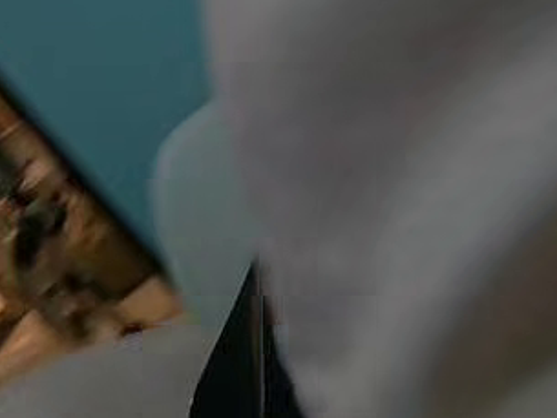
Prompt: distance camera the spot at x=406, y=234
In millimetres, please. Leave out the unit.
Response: 61

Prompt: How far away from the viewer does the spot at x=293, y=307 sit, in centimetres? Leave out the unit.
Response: 7.2

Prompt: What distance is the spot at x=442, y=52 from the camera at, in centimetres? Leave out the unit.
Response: 6.0

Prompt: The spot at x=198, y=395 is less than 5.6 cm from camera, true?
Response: no

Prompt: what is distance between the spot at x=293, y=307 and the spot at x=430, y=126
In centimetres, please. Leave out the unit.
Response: 2.2

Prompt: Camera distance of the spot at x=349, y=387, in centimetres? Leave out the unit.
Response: 6.7

